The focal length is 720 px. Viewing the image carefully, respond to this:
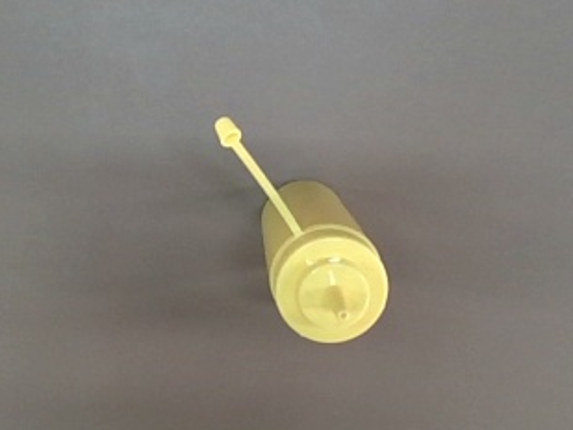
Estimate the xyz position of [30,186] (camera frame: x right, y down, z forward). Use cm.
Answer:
(-19.2, -2.2, 52.6)

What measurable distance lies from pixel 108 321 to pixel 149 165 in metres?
0.13

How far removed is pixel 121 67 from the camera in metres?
0.51

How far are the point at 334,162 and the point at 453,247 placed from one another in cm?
11.5

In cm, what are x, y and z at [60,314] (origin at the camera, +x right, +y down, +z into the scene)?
(-17.8, 7.8, 55.0)

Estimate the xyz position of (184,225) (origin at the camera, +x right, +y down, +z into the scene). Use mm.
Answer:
(-78, 8, 542)

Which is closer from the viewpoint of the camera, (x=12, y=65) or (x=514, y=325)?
(x=12, y=65)

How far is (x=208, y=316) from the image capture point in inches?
22.04

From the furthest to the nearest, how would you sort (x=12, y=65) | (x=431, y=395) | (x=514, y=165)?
1. (x=431, y=395)
2. (x=514, y=165)
3. (x=12, y=65)

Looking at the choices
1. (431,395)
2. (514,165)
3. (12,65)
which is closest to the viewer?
(12,65)

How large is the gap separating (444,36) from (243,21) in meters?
0.14

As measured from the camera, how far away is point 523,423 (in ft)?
1.97

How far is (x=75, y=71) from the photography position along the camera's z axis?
20.12 inches

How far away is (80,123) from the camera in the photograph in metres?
0.52

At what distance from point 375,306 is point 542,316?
0.812 ft

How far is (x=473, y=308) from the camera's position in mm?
576

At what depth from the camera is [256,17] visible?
1.685ft

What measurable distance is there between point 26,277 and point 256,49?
245mm

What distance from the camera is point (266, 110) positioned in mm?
528

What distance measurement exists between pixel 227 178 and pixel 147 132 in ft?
0.22

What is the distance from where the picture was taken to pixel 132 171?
530 mm

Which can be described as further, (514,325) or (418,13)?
(514,325)

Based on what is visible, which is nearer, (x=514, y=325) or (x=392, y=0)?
(x=392, y=0)
